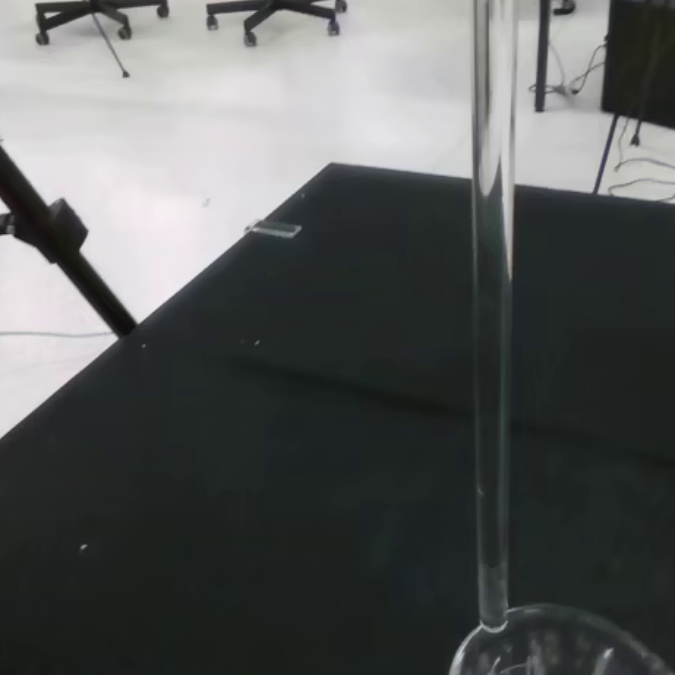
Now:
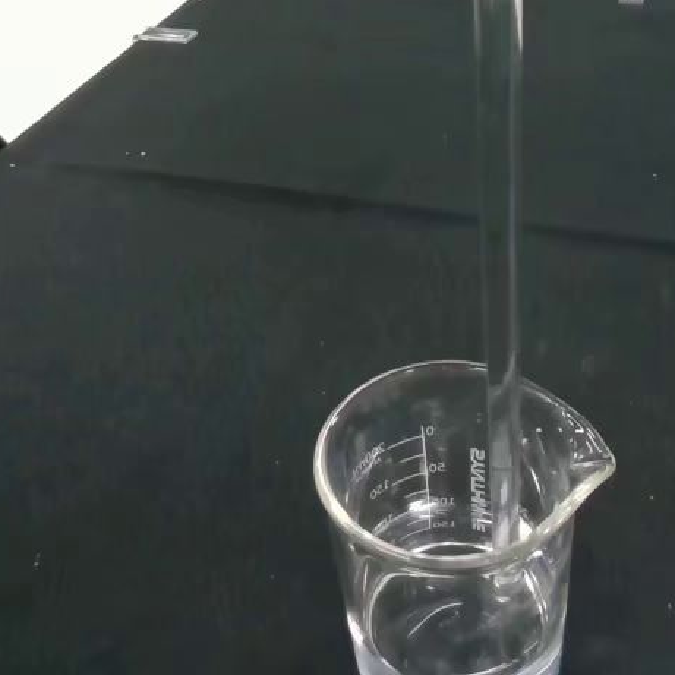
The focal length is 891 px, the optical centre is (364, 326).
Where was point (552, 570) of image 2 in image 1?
out of view
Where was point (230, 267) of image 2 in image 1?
[333, 460]
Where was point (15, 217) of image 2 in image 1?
[146, 397]
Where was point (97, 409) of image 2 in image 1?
[220, 590]
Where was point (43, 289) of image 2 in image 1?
[171, 469]
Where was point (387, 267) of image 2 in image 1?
[472, 472]
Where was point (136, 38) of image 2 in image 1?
[248, 230]
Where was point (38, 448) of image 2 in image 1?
[170, 624]
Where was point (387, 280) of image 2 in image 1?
[472, 485]
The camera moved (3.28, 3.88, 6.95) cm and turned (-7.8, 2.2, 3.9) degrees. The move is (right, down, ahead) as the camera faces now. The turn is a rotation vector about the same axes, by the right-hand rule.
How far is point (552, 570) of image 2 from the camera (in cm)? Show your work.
Match in image 1: out of view, so can't triangulate
Estimated depth ≈ 22.4 cm
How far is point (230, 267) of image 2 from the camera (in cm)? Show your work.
Match in image 1: (333, 460)
Lens distortion: small
Without the rotation = (333, 460) rotated by (7.8, -2.2, -3.9) degrees = (304, 341)
Shift in x = 304 - 230 = 74 px
Pixels from centre = 304 - 364 = -60 px
Depth = (focal length * move right - pixels from centre * move ahead) / shift = (891 * 3.28 - (-60) * 6.95) / 74 = (2922.48 - (-417)) / 74 = 3339.48 / 74 = 45.1 cm
